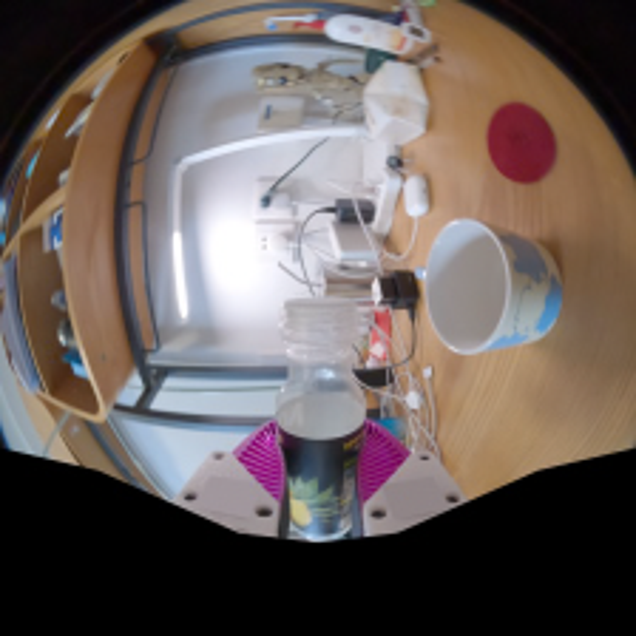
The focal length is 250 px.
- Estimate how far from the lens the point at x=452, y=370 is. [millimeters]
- Its depth is about 253 millimeters.
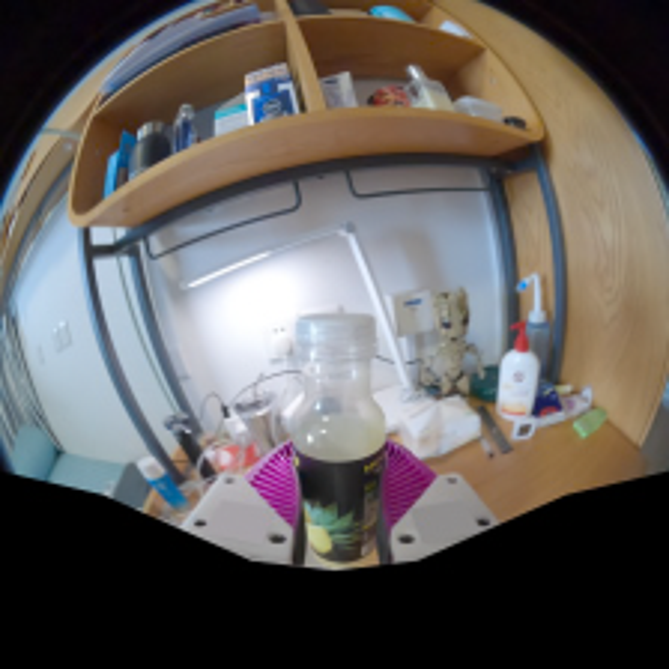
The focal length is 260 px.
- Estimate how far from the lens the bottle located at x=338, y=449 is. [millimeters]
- Its depth is about 97 millimeters.
